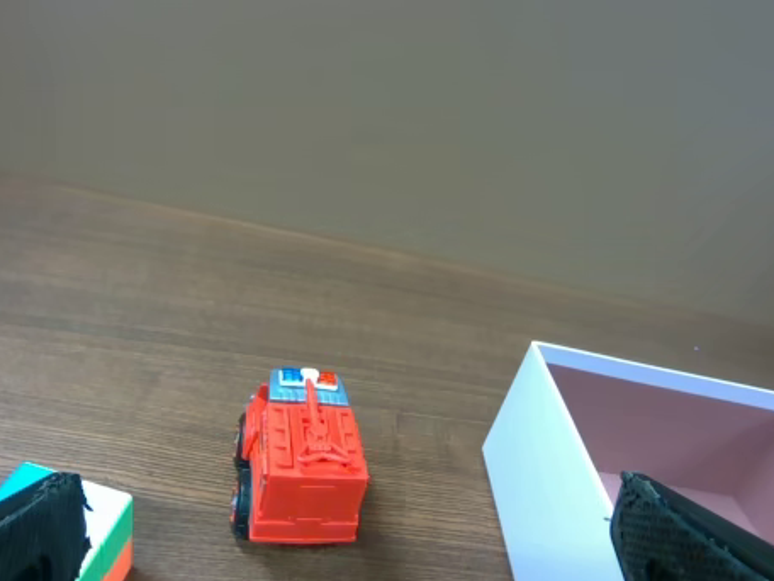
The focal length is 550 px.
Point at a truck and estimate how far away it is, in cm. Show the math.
Location: (301, 459)
Edges: (295, 544), (308, 367)
Size in the image = sqrt((308 - 295)**2 + (544 - 367)**2) = 177 px
True size ~ 8.6 cm
Depth = focal length * true size / size in the image = 550 * 8.6 / 177 = 26.7 cm
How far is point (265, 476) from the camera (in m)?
0.240
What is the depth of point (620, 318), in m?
0.607
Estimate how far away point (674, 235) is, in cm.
62.5
